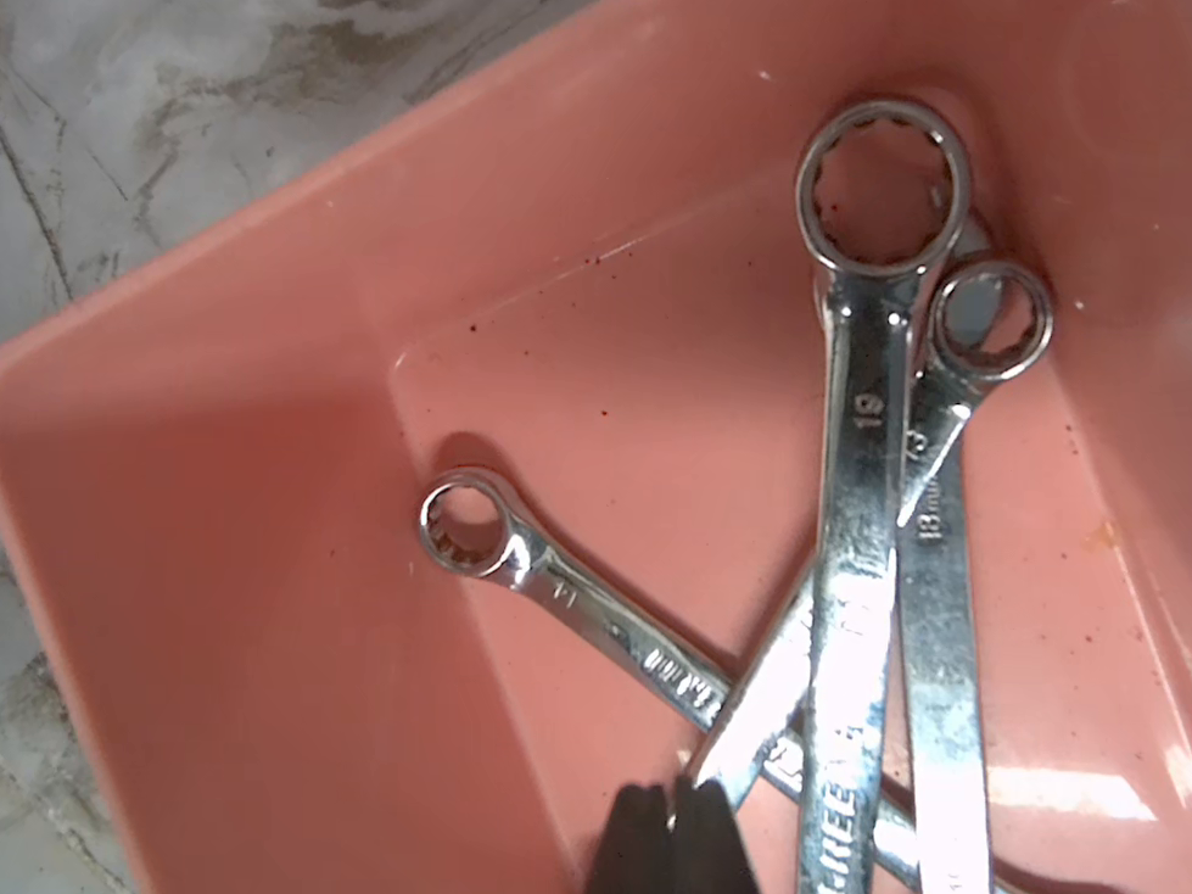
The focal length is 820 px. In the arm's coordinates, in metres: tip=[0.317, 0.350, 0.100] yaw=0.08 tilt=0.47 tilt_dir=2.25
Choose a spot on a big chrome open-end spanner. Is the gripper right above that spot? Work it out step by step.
Big chrome open-end spanner: at (963, 370)
Where the gripper would land: (777, 606)
Error right in the image ≈ 0.033 m
Error up in the image ≈ 0.045 m
Image right, in the arm's axes = (cos(yaw), sin(yaw)) = (cos(0.08), sin(0.08)) = (0.997, 0.080)
Image up, in the arm's axes = (-sin(yaw), cos(yaw)) = (-0.080, 0.997)
Move = error right × image right + error up × image up = 0.033 × (0.997, 0.080) + 0.045 × (-0.080, 0.997) = (0.029, 0.048) m
Goal = tip + move = (0.317, 0.350) + (0.029, 0.048) = (0.346, 0.398) m
Length of the move = √(0.029² + 0.048²) = 0.056 m
Lined up (within 0.02 m)? 0.056 ≥ 0.02, so no
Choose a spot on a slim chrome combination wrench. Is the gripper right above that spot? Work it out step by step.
Slim chrome combination wrench: at (874, 294)
Where the gripper would land: (777, 606)
Error right in the image ≈ 0.018 m
Error up in the image ≈ 0.057 m
Image right, in the arm's axes = (cos(yaw), sin(yaw)) = (cos(0.08), sin(0.08)) = (0.997, 0.080)
Image up, in the arm's axes = (-sin(yaw), cos(yaw)) = (-0.080, 0.997)
Move = error right × image right + error up × image up = 0.018 × (0.997, 0.080) + 0.057 × (-0.080, 0.997) = (0.013, 0.058) m
Goal = tip + move = (0.317, 0.350) + (0.013, 0.058) = (0.330, 0.408) m
Length of the move = √(0.013² + 0.058²) = 0.059 m
Lined up (within 0.02 m)? 0.059 ≥ 0.02, so no
